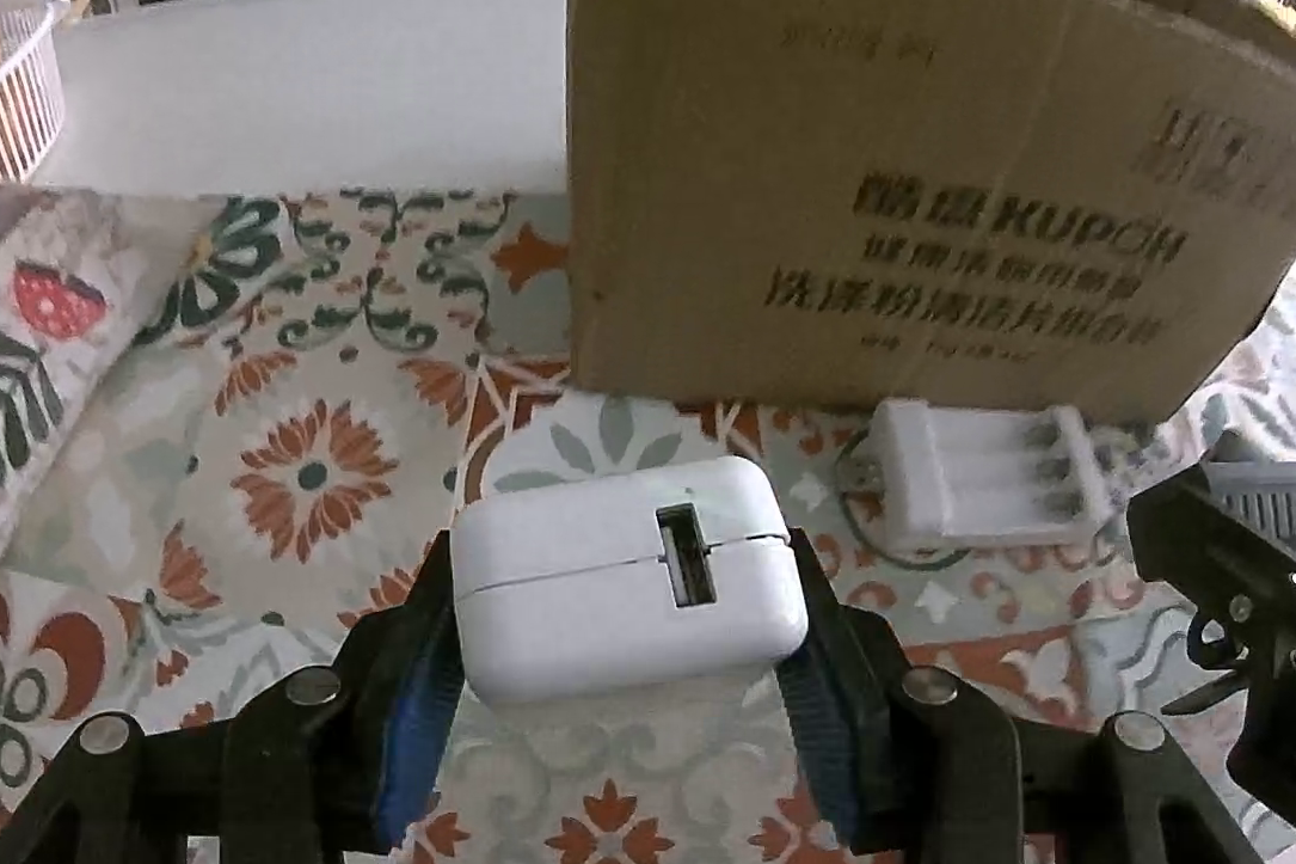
the cardboard box compared to the white charger at pixel 663,573, nearer - the white charger
the white charger at pixel 663,573 longest dimension - 42 millimeters
